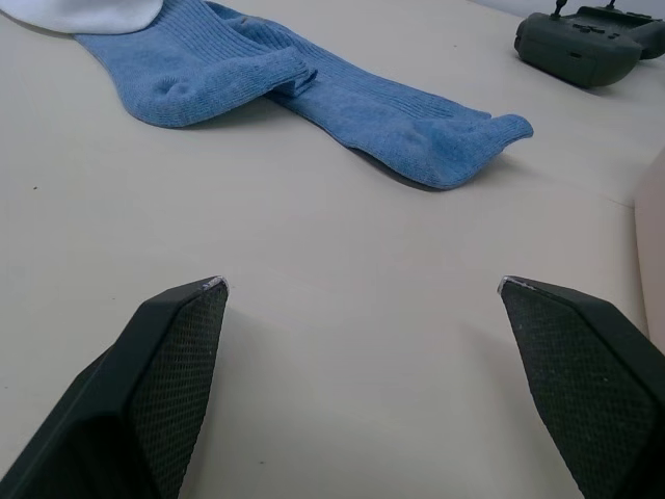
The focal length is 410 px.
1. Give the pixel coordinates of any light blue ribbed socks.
[301, 88]
